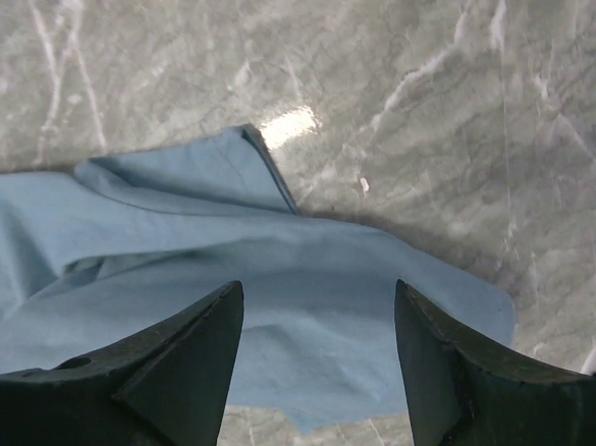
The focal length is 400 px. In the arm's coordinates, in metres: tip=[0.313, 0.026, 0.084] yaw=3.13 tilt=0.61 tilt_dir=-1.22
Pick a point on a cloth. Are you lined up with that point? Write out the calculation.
Cloth: at (109, 246)
Where the gripper would land if it went straight down: (350, 243)
Offset right in the image ≈ -0.140 m
Offset up in the image ≈ -0.009 m
Image right, in the arm's axes = (cos(yaw), sin(yaw)) = (cos(3.13), sin(3.13)) = (-1.000, 0.012)
Image up, in the arm's axes = (-sin(yaw), cos(yaw)) = (-0.012, -1.000)
Move = offset right · image right + offset up · image up = -0.140 · (-1.000, 0.012) + (-0.009) · (-0.012, -1.000) = (0.140, 0.007) m
New position = tip + move = (0.313, 0.026) + (0.140, 0.007) = (0.453, 0.033) m
Length of the move = √(0.140² + 0.007²) = 0.140 m
Lined up (within 0.02 m)? 0.140 ≥ 0.02, so no
